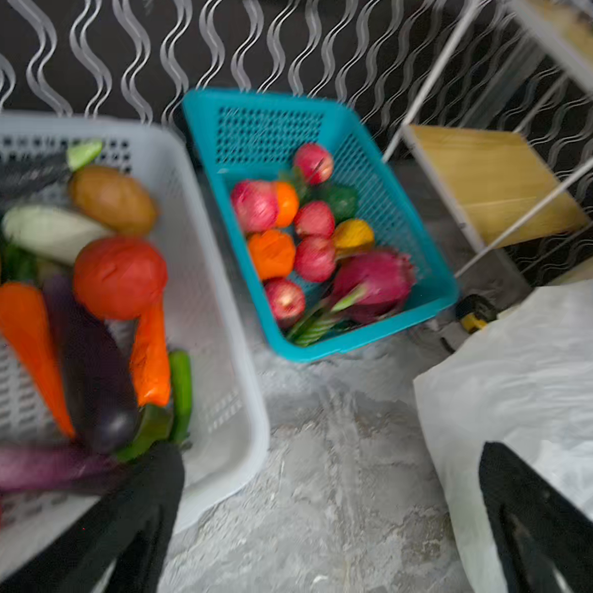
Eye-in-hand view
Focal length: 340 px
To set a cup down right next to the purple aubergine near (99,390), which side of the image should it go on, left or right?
left

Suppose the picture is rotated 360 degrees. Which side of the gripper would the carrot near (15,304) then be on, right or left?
left

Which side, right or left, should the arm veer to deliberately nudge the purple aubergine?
left

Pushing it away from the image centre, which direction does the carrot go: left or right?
left

